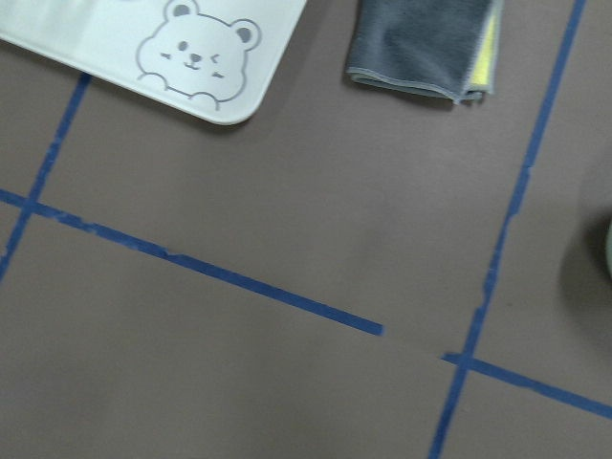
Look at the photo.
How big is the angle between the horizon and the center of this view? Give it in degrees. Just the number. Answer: 83
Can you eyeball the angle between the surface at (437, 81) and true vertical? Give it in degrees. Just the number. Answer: 87
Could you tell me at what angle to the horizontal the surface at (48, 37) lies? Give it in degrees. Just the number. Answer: 2
